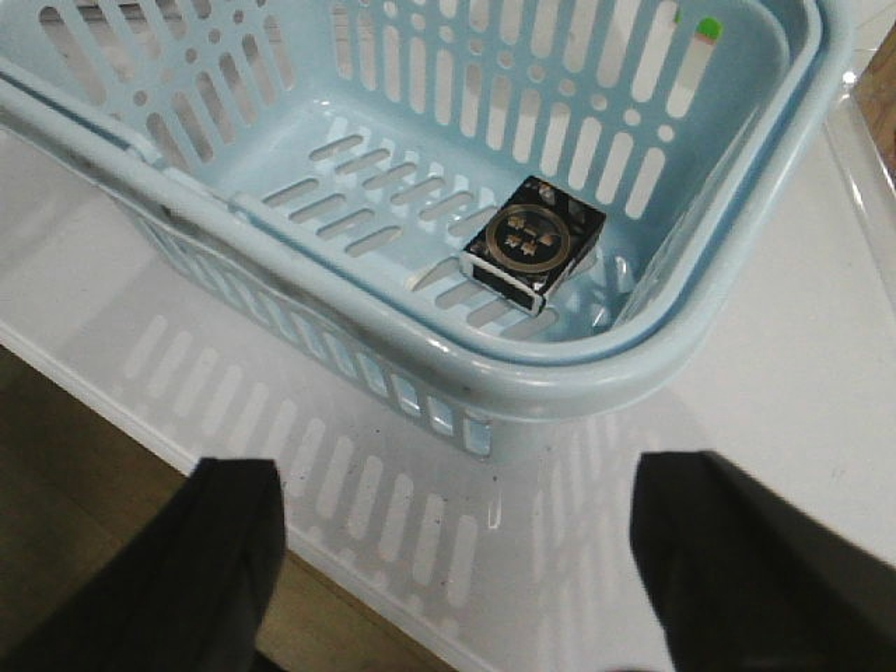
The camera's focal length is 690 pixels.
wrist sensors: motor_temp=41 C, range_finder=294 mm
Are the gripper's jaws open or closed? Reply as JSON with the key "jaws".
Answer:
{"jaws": "open"}
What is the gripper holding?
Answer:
Nothing
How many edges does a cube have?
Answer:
A cube has 12 edges.
How wide should I open the fingers to get around the thing at 532,241? Roughly is fine.
Answer:
Approx. 7 cm
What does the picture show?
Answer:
A light blue plastic basket with slotted sides sits on a white surface with a small black box inside it, seen above two dark gripper fingers.
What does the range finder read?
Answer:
294 mm
